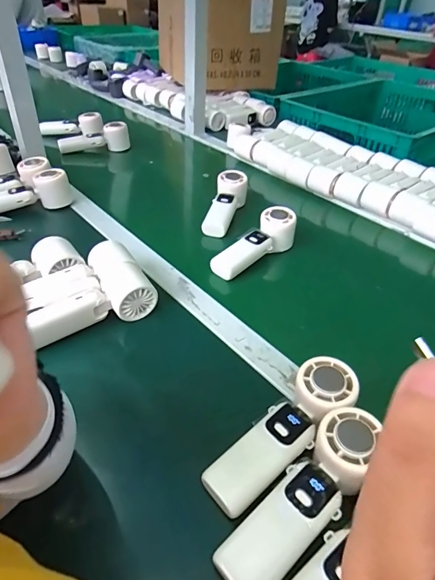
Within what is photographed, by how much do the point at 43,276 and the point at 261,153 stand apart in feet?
1.95

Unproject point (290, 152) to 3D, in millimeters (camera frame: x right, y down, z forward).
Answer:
(164, -311, 865)

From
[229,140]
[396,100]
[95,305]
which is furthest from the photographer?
[396,100]

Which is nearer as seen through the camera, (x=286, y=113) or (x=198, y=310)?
(x=198, y=310)

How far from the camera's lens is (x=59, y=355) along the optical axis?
0.44 m

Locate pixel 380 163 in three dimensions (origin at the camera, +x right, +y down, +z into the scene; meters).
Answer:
(0.357, -0.278, 0.843)

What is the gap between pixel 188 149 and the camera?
1.12 m

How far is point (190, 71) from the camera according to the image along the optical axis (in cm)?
95.9

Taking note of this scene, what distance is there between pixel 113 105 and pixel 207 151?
1.798 ft

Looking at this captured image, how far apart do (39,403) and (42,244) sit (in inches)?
15.74

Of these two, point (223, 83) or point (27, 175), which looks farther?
point (223, 83)

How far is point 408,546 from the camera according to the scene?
88mm

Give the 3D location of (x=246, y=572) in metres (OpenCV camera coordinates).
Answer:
(0.020, 0.198, 0.270)

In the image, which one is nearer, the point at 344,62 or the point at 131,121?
the point at 131,121

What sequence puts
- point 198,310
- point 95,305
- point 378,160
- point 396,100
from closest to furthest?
point 95,305
point 198,310
point 378,160
point 396,100

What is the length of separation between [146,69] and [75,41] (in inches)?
29.72

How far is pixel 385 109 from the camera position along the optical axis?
5.095 feet

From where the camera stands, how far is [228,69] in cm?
119.2

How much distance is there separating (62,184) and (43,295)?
1.044 feet

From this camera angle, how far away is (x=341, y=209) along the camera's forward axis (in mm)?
787

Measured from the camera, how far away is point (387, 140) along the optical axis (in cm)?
102.2

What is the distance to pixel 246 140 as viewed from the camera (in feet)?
3.05

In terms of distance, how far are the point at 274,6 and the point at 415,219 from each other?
32.62 inches
